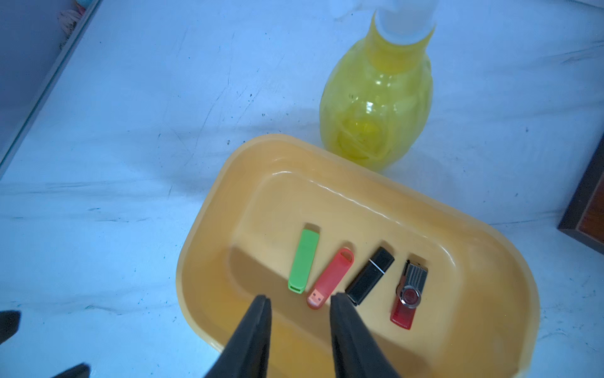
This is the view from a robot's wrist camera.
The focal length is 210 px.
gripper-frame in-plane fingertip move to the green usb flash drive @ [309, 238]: 0.4 inches to the right, 2.2 inches down
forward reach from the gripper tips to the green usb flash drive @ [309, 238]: 4.4 inches
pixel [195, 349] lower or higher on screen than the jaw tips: lower
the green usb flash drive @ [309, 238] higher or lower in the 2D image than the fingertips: higher
